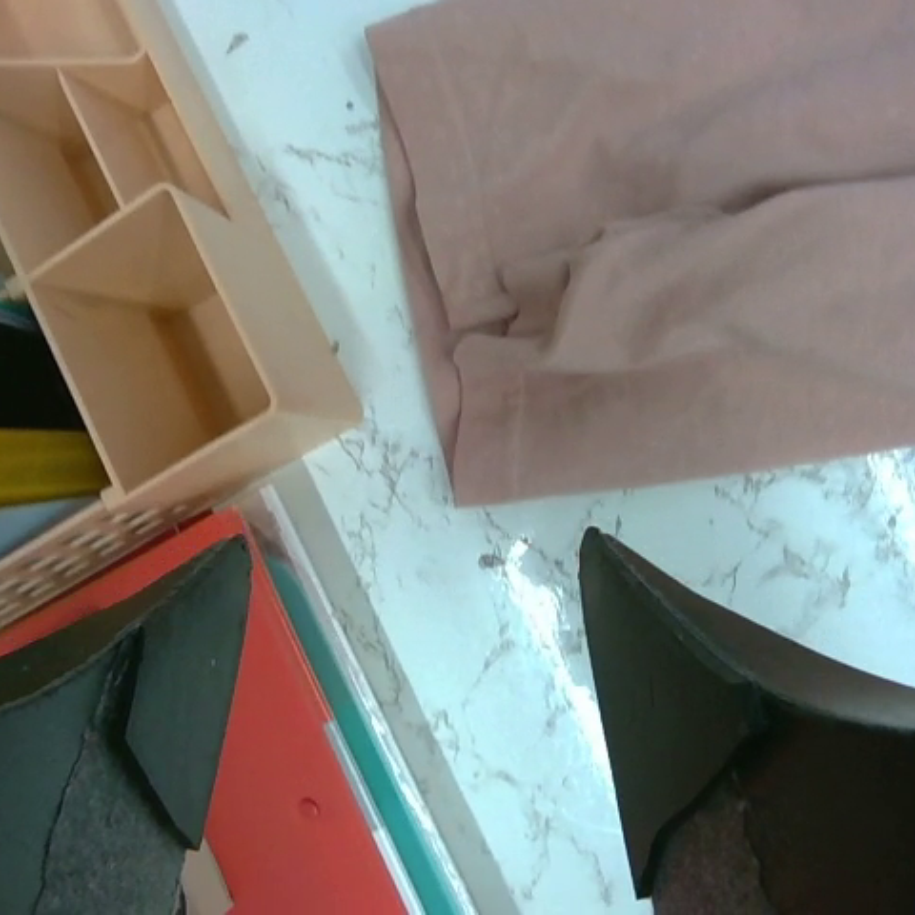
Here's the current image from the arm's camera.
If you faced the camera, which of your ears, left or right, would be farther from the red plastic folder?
left
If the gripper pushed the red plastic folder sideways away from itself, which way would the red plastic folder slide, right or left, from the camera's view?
left
